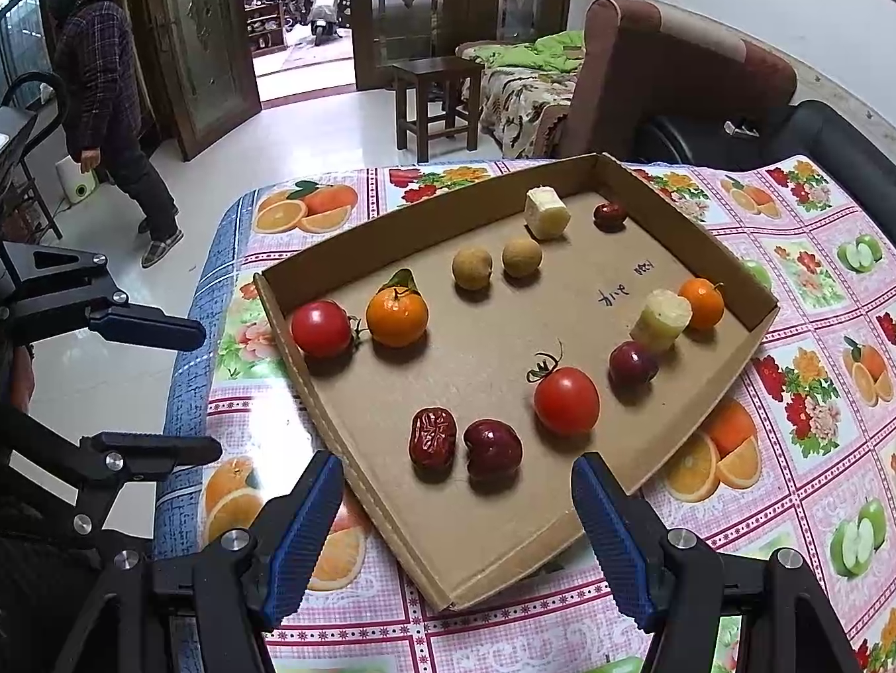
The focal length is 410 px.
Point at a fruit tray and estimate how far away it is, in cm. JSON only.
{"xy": [464, 542], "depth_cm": 17.6}
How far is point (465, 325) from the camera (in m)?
0.244
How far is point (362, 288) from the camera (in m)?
0.259
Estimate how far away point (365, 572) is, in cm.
16.6
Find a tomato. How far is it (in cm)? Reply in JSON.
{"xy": [320, 329], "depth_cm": 20.7}
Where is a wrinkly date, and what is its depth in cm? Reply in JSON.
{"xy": [431, 446], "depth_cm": 18.3}
